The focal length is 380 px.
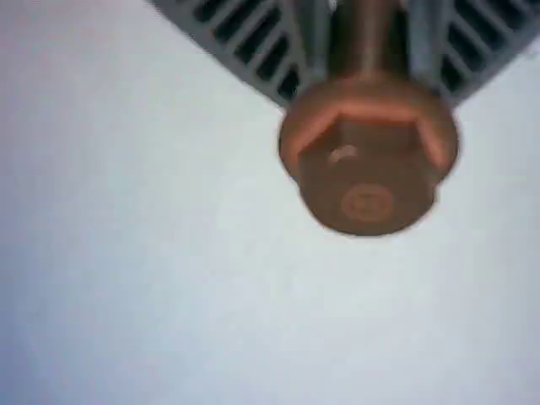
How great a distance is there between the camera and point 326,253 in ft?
0.95

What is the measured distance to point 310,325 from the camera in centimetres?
29.2

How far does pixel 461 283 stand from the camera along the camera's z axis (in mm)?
267

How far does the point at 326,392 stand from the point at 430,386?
74 millimetres

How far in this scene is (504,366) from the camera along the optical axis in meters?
0.26

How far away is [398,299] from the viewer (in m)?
0.28

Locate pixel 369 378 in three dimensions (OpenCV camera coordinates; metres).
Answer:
(0.073, 0.129, 0.280)

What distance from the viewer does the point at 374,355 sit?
10.98 inches

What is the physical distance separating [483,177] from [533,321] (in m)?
0.10

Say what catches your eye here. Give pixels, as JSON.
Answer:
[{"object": "copper bolt", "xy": [368, 160]}]

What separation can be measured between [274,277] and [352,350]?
3.08 inches

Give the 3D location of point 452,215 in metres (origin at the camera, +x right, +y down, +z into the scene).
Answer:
(0.129, 0.010, 0.270)

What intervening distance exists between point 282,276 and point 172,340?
109 millimetres

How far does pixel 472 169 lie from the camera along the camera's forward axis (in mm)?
267

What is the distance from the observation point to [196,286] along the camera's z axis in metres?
0.32
